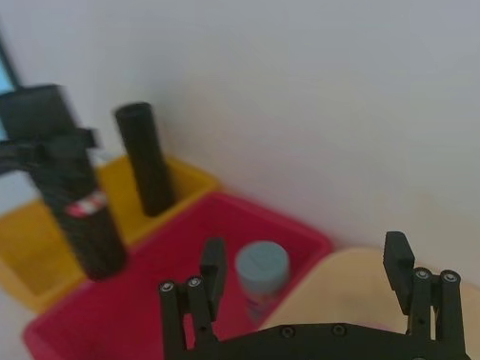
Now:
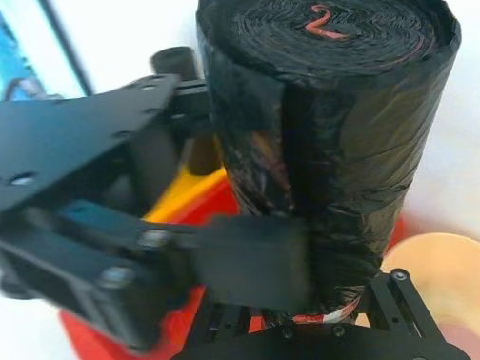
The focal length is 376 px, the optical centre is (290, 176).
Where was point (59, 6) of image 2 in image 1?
[20, 65]
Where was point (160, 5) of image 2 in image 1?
[121, 66]
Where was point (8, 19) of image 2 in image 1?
out of view
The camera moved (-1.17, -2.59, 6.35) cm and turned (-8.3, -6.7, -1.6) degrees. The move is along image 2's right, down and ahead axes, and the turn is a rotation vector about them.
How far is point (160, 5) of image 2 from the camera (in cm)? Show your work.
Same point in image 1: (121, 66)
Lens distortion: small
Without the rotation = (121, 66) rotated by (8.3, 6.7, 1.6) degrees = (168, 6)
Disparity in x = 168 - 160 = 8 px, too small to triangulate
Depth by eye ≈ 45.1 cm
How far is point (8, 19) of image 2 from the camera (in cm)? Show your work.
Same point in image 1: out of view, so can't triangulate
Depth by eye ≈ 112.6 cm
